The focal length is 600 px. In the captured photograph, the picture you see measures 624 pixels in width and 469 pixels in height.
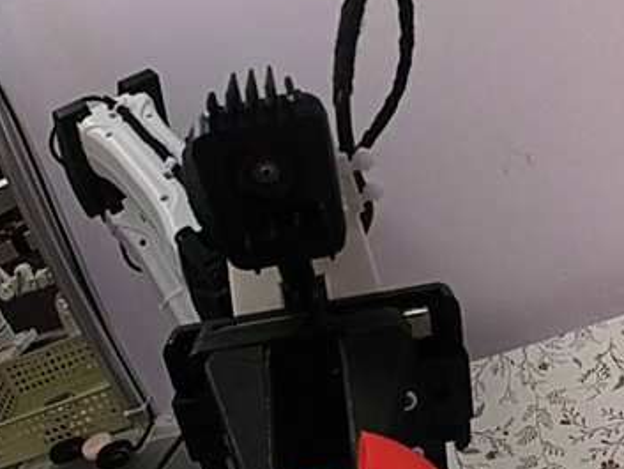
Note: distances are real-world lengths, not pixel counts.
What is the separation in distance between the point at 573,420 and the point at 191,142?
512 millimetres

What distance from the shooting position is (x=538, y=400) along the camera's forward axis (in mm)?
574

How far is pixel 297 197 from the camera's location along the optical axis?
0.162 meters

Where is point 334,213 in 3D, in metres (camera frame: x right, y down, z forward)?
(0.006, -0.006, 0.166)

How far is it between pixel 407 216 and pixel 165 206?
1.266 ft

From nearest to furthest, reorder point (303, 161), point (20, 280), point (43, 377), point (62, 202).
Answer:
point (303, 161) → point (62, 202) → point (43, 377) → point (20, 280)

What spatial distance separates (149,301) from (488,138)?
468 mm

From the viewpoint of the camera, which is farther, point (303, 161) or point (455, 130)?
point (455, 130)

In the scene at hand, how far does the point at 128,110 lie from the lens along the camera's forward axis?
1.494 ft

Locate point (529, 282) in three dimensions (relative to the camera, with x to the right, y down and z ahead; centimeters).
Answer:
(27.1, 5.8, 71.8)

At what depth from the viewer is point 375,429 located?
148mm

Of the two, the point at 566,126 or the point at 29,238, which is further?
the point at 29,238

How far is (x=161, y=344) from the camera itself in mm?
784

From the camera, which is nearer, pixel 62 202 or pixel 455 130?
pixel 455 130

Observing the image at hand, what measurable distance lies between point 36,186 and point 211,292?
490 mm

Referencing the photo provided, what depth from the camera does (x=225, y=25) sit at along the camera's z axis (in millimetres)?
644

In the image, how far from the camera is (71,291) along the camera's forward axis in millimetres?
743

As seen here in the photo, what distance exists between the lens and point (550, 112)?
0.651 m

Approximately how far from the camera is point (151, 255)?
502 mm

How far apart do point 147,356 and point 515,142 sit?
54.8 centimetres

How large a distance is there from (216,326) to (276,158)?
0.245 feet

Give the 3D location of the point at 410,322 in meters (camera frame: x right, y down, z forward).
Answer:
(0.033, 0.030, 0.199)

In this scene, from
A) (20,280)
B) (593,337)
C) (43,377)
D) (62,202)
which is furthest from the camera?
(20,280)
